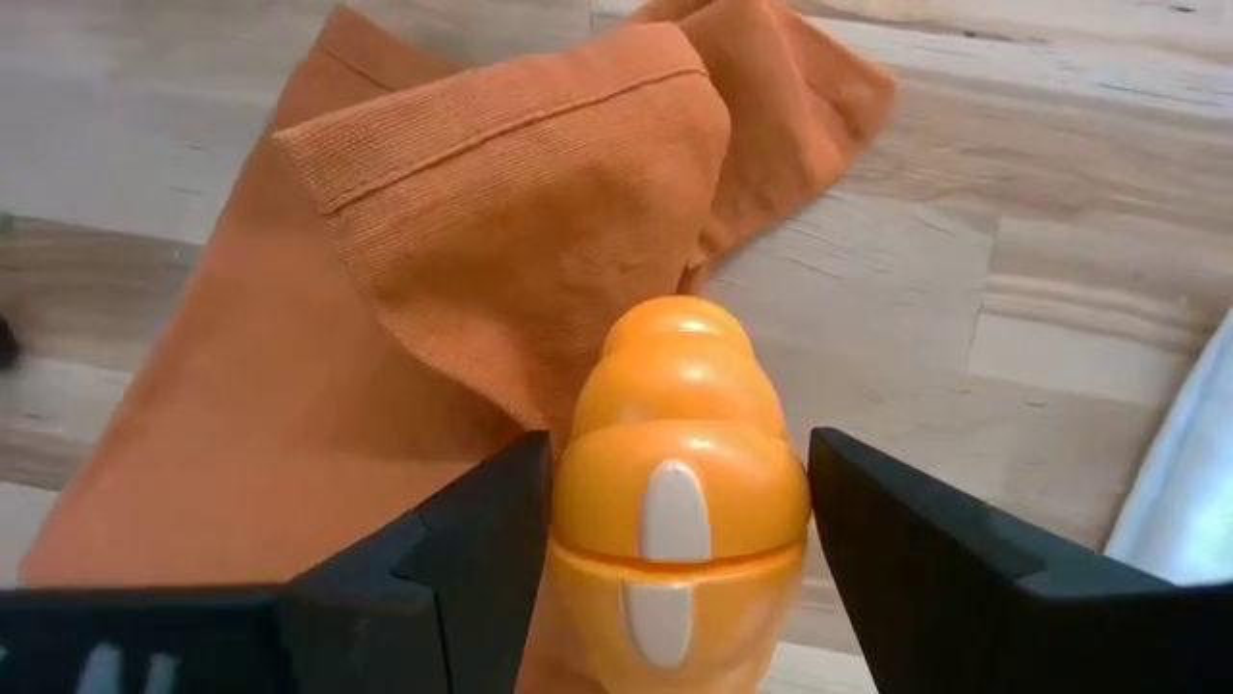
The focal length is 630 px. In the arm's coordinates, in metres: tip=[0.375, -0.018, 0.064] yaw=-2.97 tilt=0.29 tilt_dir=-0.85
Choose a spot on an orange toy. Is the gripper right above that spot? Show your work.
Orange toy: pixel (679, 488)
Going straight down, the gripper lands at: (690, 453)
Error right in the image ~ -0.001 m
Error up in the image ~ 0.001 m
Image right, in the arm's axes = (cos(yaw), sin(yaw)) = (cos(-2.97), sin(-2.97)) = (-0.985, -0.171)
Image up, in the arm's axes = (-sin(yaw), cos(yaw)) = (0.171, -0.985)
Move = error right * image right + error up * image up = -0.001 * (-0.985, -0.171) + 0.001 * (0.171, -0.985) = (0.001, -0.001) m
New position = tip + move = (0.375, -0.018) + (0.001, -0.001) = (0.376, -0.019) m
Length of the move = sqrt(0.001**2 + (-0.001)**2) = 0.001 m
Lined up (within 0.02 m)? 0.001 < 0.02, so yes
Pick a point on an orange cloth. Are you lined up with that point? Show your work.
Orange cloth: pixel (528, 191)
Going straight down, the gripper lands at: (690, 453)
Error right in the image ~ -0.033 m
Error up in the image ~ 0.046 m
Image right, in the arm's axes = (cos(yaw), sin(yaw)) = (cos(-2.97), sin(-2.97)) = (-0.985, -0.171)
Image up, in the arm's axes = (-sin(yaw), cos(yaw)) = (0.171, -0.985)
Move = error right * image right + error up * image up = -0.033 * (-0.985, -0.171) + 0.046 * (0.171, -0.985) = (0.040, -0.040) m
New position = tip + move = (0.375, -0.018) + (0.040, -0.040) = (0.415, -0.058) m
Length of the move = sqrt(0.040**2 + (-0.040)**2) = 0.057 m
Lined up (within 0.02 m)? 0.057 >= 0.02, so no
